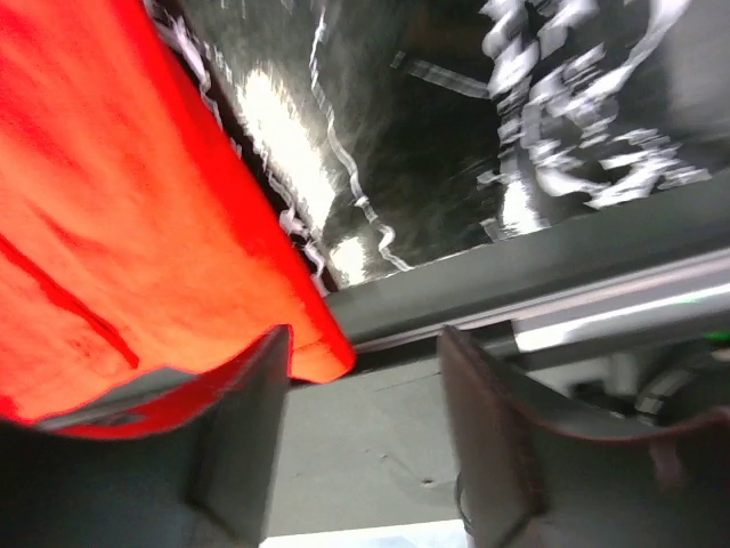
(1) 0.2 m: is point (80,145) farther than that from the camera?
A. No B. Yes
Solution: A.
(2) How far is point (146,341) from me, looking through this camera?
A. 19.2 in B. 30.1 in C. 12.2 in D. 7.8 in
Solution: D.
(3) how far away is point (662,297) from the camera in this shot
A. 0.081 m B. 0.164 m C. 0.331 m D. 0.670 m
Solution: B.
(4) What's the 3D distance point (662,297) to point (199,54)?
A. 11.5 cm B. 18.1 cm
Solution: B.
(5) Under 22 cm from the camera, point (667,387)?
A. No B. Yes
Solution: B.
